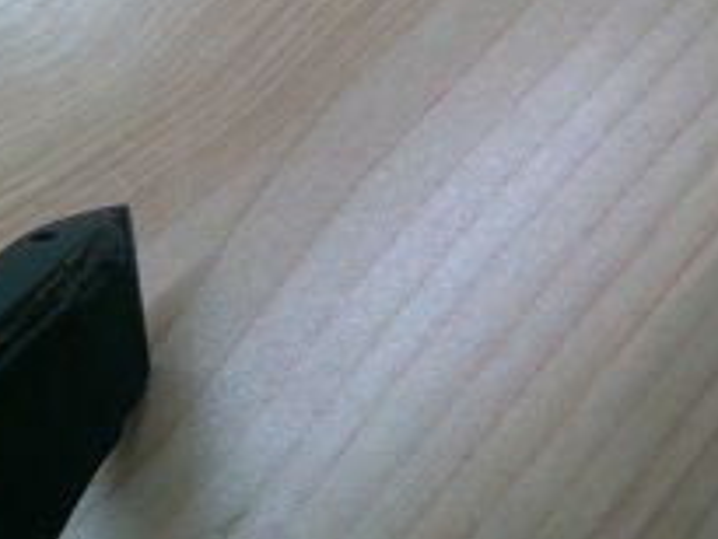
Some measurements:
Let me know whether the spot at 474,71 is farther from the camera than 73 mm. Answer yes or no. Yes.
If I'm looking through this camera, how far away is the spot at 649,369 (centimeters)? 9.8 cm.
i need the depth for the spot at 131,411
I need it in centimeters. 10.0 cm.
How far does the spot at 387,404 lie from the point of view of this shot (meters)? 0.098 m.
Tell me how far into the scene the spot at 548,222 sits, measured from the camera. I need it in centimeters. 10.7 cm.
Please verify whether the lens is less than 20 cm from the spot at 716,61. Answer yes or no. Yes.
